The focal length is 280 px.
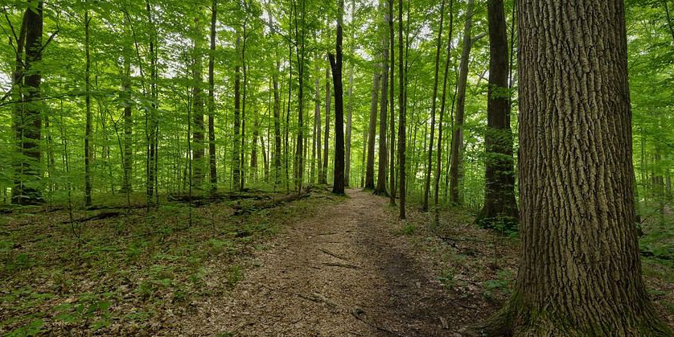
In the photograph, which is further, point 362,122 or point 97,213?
point 362,122

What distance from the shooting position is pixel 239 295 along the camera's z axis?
4256 millimetres

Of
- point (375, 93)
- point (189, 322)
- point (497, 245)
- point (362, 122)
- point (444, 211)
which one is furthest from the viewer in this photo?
point (362, 122)

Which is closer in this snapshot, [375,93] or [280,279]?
[280,279]

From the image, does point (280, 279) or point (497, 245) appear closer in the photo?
point (280, 279)

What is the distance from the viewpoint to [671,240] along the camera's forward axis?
35.5 ft

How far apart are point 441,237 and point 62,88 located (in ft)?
24.9

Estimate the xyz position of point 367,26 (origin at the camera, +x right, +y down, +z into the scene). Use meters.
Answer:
(1.64, -7.29, 14.68)

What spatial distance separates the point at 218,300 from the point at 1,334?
6.98 ft

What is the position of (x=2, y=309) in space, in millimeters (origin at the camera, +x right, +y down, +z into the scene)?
(-4149, 1760, 3543)

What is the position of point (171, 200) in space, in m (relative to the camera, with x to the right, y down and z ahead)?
(-6.16, 1.23, 10.60)

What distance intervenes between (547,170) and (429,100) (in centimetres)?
1581

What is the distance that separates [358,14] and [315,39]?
2575 mm

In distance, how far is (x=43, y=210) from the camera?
9.16 metres

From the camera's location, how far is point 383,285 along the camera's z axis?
4568mm

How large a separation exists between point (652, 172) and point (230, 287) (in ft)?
73.8

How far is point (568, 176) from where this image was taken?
8.40ft

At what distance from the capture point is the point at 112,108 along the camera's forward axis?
383 inches

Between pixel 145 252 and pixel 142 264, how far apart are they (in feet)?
2.30

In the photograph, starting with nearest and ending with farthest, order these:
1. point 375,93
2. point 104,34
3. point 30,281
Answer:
point 30,281 → point 104,34 → point 375,93

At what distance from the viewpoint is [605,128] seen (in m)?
2.51

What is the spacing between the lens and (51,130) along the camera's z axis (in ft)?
36.4

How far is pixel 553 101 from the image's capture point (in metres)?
2.65
